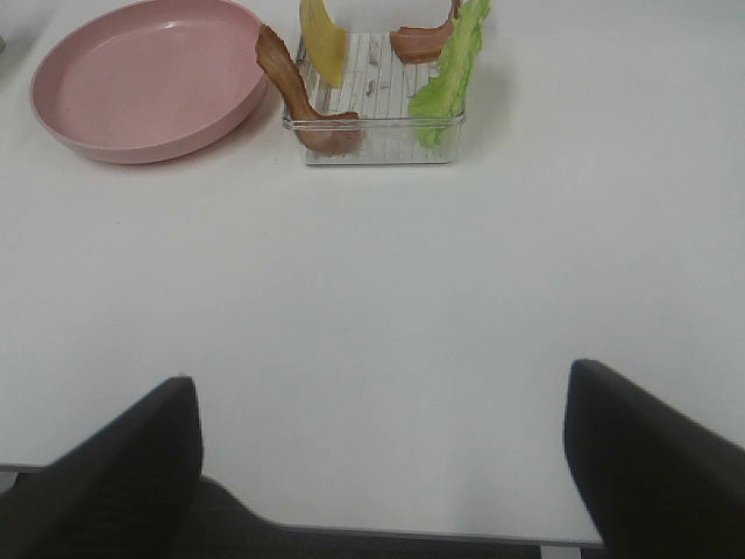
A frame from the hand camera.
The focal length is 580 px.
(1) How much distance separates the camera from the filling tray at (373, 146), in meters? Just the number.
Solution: 0.425
